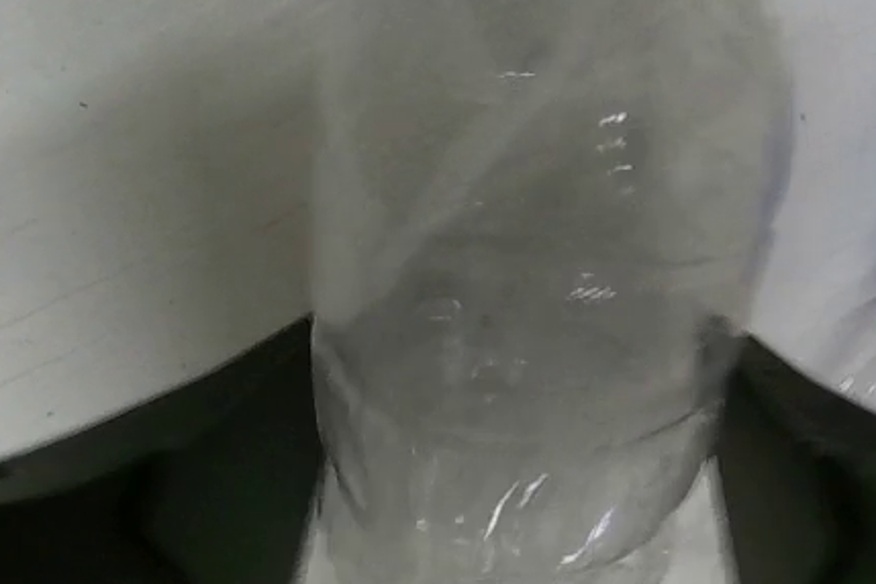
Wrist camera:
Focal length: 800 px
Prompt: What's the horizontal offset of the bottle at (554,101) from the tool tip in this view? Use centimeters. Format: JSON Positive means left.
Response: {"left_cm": -0.7}

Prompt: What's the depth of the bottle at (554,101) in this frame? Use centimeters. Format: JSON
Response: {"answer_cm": 13.1}

